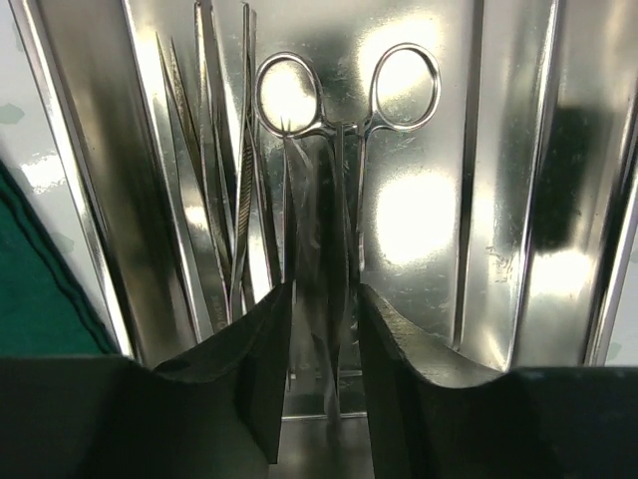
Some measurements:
the green cloth at column 47, row 314 left/right from fingers: 0.121 m left
the green cloth at column 47, row 314 camera distance: 0.170 m
